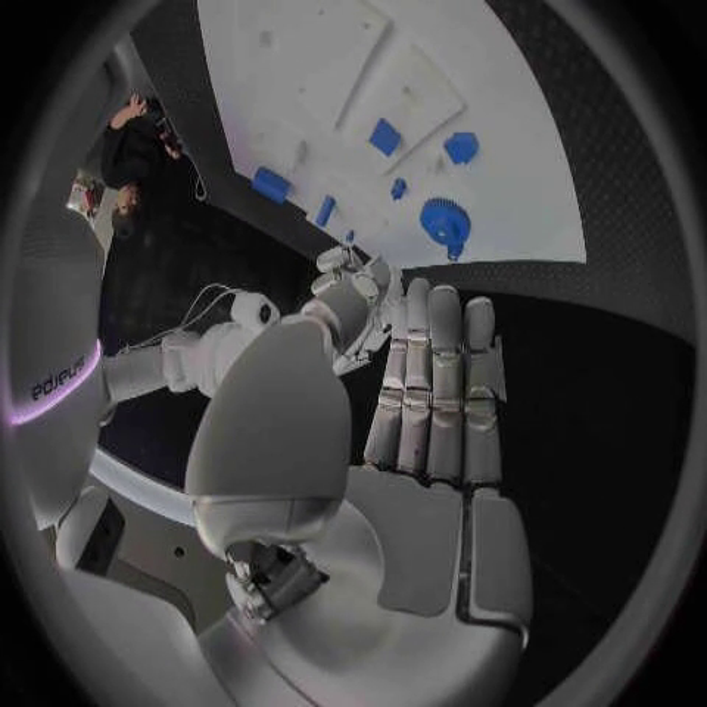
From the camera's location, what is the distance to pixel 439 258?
29.4cm

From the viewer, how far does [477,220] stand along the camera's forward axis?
17.5 centimetres

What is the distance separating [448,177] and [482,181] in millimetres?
33

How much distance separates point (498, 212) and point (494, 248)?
2.12 inches

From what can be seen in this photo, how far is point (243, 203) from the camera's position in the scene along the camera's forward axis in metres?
0.429

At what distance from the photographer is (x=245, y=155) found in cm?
22.7

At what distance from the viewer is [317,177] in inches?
9.40

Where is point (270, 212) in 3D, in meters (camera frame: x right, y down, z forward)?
(-0.219, -0.290, 0.432)

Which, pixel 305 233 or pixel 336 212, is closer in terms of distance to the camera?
pixel 336 212

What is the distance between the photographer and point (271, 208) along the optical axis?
407mm

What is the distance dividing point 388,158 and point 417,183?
39 millimetres

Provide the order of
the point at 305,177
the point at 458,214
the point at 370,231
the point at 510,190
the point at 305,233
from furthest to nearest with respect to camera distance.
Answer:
1. the point at 305,233
2. the point at 370,231
3. the point at 305,177
4. the point at 458,214
5. the point at 510,190

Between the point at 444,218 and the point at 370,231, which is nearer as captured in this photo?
the point at 444,218

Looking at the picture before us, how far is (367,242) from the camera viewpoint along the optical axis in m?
0.367

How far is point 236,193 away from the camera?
1.260ft

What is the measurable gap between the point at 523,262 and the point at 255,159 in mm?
402

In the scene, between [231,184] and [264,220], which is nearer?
[231,184]

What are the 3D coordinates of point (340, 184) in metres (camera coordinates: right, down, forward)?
(-0.020, -0.184, 0.232)

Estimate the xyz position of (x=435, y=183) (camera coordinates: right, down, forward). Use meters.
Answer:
(0.081, -0.140, 0.165)

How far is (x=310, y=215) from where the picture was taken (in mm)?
344

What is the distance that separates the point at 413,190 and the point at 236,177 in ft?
1.225

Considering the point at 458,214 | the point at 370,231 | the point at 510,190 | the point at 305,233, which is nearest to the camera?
the point at 510,190

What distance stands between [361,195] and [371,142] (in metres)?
0.111
